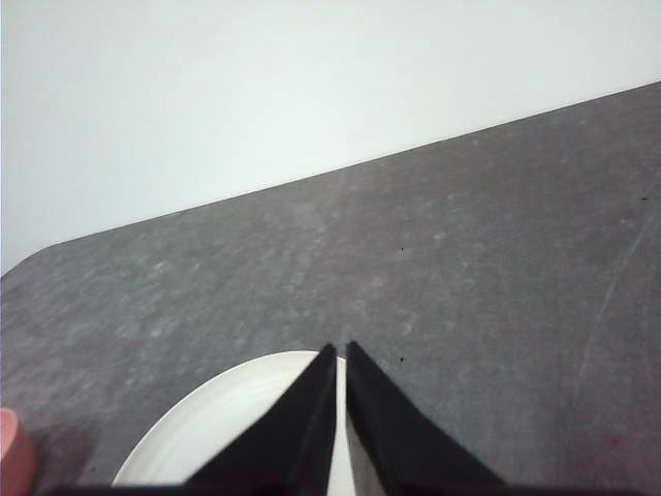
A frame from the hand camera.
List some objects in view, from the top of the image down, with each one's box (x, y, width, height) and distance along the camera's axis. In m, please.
1. white plate: [114, 351, 241, 145], 0.362 m
2. pink cup: [0, 408, 35, 88], 0.345 m

